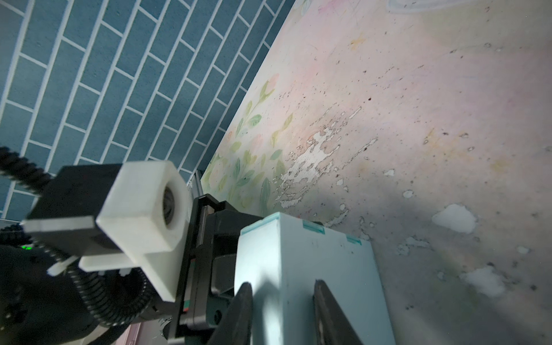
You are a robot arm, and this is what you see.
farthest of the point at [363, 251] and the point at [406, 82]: the point at [406, 82]
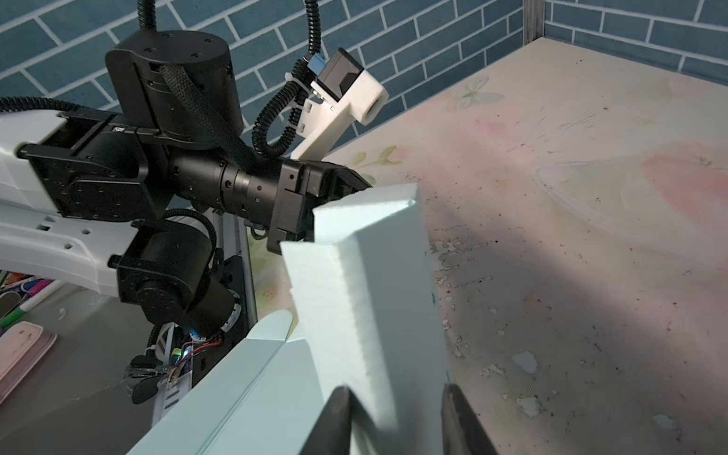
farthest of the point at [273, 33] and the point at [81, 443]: the point at [273, 33]
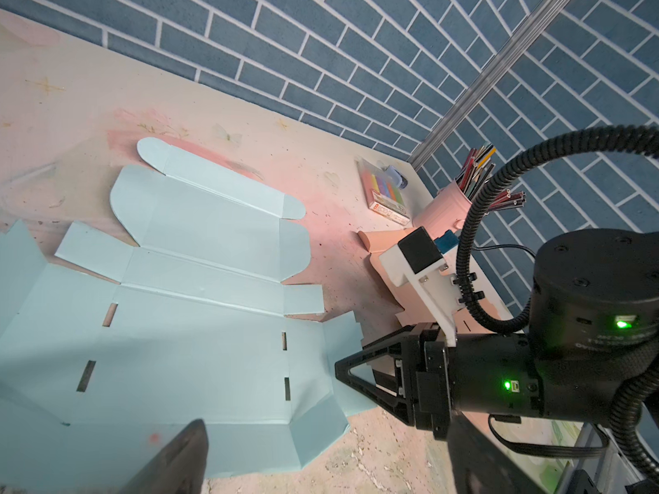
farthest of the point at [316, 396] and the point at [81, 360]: the point at [316, 396]
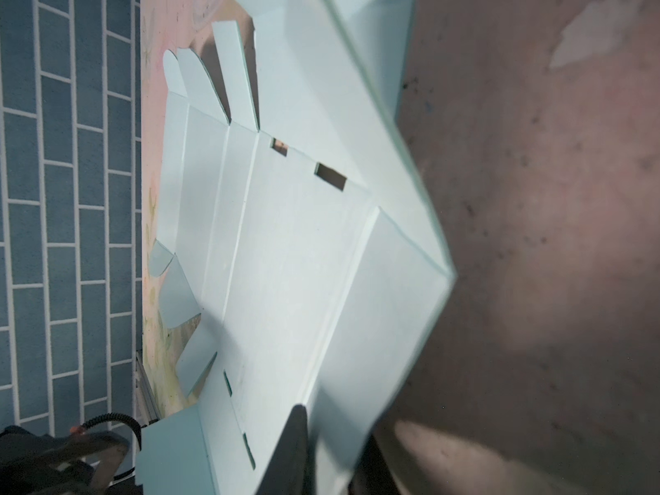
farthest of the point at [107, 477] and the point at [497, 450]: the point at [107, 477]
